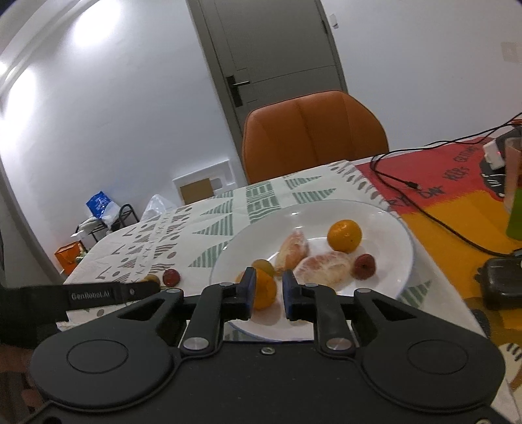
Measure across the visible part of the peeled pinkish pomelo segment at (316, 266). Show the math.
Physical span ≈ 5.3 cm
Edges: (298, 264), (350, 272)
Span in the image = √((350 − 298)² + (272 − 264)²) = 53 px
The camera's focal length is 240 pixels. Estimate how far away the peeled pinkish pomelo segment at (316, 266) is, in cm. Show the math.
Depth = focal length × physical span / span in the image = 240 × 5.3 / 53 = 24.0 cm
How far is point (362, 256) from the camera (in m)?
0.221
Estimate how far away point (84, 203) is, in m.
1.777
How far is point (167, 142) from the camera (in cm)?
163.6
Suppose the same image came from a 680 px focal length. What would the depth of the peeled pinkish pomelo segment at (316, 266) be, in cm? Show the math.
Depth = focal length × physical span / span in the image = 680 × 5.3 / 53 = 68.0 cm
